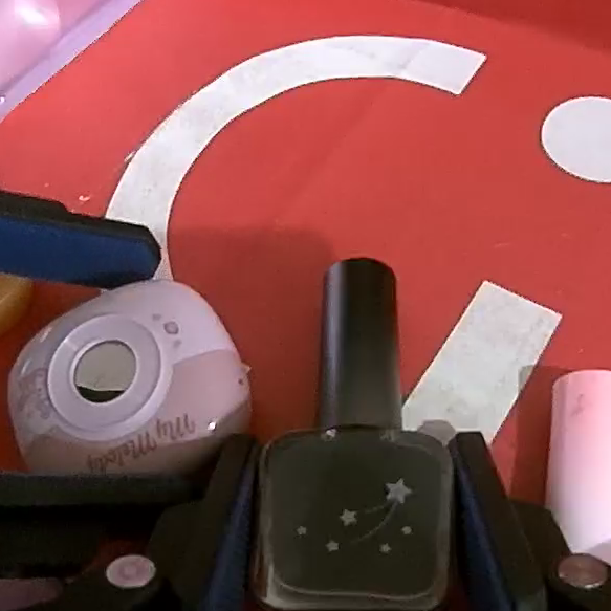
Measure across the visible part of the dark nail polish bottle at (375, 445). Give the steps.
Real size ≈ 3.0 cm
Opposite edges: (275, 440), (444, 449)
Apparent size = √((444 − 275)² + (449 − 440)²) = 169 px
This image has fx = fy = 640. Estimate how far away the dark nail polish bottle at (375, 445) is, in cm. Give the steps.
Depth = focal length × real size ÷ apparent size = 640 × 3.0 ÷ 169 = 11.4 cm
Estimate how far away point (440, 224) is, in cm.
16.0
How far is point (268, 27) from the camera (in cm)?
20.7
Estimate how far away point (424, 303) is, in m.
0.15
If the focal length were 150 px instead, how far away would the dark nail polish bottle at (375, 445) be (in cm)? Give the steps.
Depth = focal length × real size ÷ apparent size = 150 × 3.0 ÷ 169 = 2.7 cm
